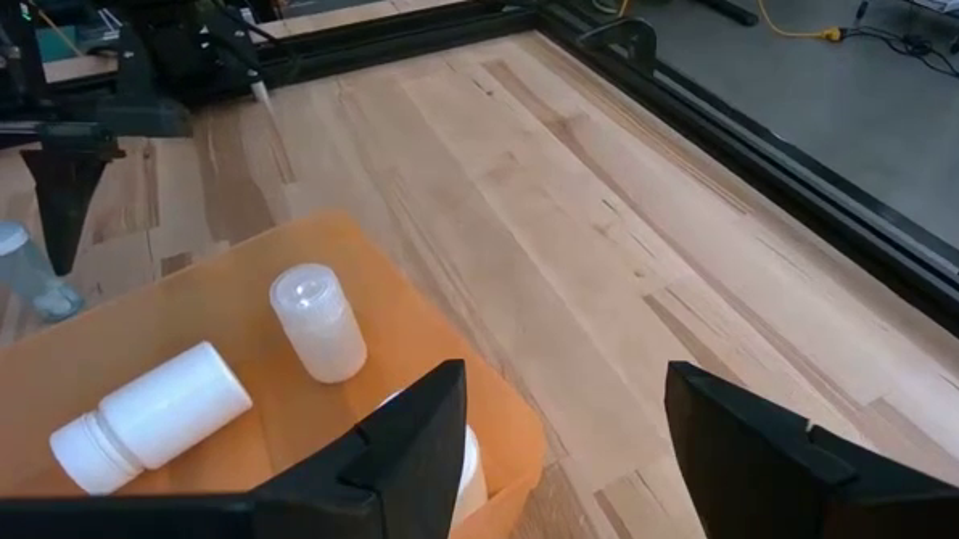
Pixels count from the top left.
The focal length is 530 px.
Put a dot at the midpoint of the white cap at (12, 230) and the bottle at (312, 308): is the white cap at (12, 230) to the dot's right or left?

left

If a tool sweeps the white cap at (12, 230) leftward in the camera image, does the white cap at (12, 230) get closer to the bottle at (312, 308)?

no

